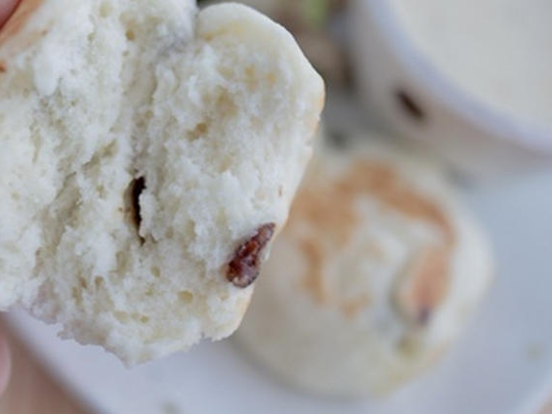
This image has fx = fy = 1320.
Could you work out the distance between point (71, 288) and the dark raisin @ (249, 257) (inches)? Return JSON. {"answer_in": 1.1}
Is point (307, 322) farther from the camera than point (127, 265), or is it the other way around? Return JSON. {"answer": "point (307, 322)"}
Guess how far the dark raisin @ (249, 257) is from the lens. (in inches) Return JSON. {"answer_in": 7.9}
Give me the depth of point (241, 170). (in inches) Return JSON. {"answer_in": 8.0}
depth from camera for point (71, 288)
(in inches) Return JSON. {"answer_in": 8.1}
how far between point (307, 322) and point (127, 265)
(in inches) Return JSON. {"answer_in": 3.8}
